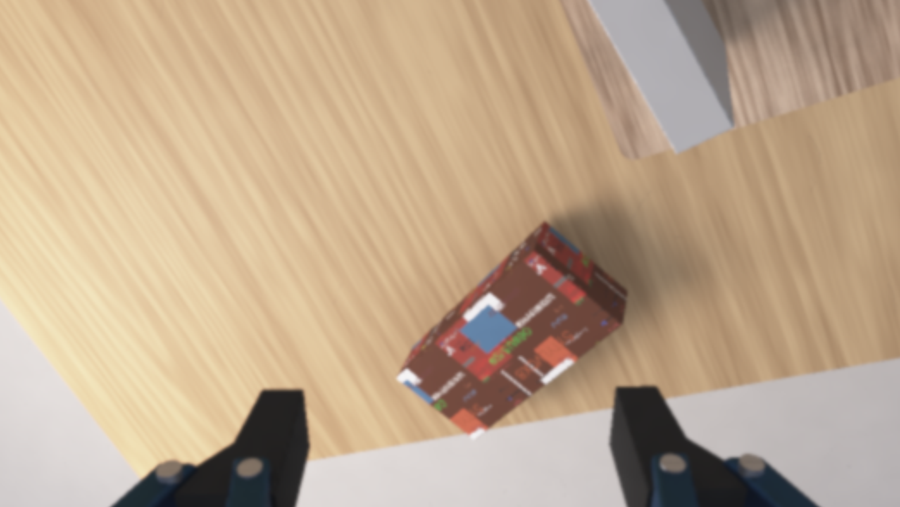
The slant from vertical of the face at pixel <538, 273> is 90 degrees.
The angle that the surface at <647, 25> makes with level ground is 0 degrees.
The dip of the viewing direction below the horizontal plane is 55 degrees.
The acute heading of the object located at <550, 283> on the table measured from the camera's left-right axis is 53 degrees.
